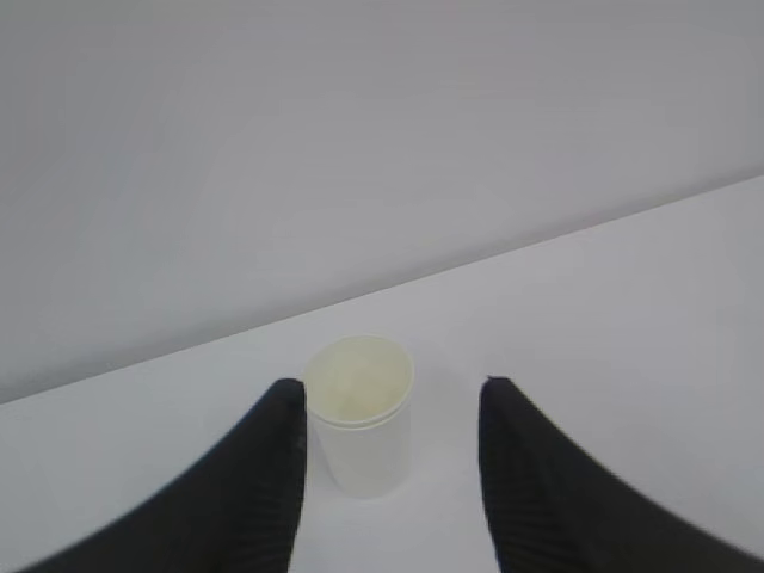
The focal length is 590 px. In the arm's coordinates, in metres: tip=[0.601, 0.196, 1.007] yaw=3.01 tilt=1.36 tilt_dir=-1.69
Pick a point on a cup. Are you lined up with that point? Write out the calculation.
Cup: pixel (359, 379)
Where the gripper would land if lowered straight down: below the picture
Gap right in the picture ≈ -0.028 m
Gap up in the picture ≈ 0.195 m
Picture right, in the arm's axes = (cos(yaw), sin(yaw)) = (cos(3.01), sin(3.01)) = (-0.991, 0.131)
Picture up, in the arm's axes = (-sin(yaw), cos(yaw)) = (-0.131, -0.991)
Move = gap right × picture right + gap up × picture up = -0.028 × (-0.991, 0.131) + 0.195 × (-0.131, -0.991) = (0.002, -0.197) m
New position = tip + move = (0.601, 0.196) + (0.002, -0.197) = (0.603, -0.001) m
Length of the move = √(0.002² + (-0.197)²) = 0.197 m
Lined up (within 0.02 m)? 0.197 ≥ 0.02, so no
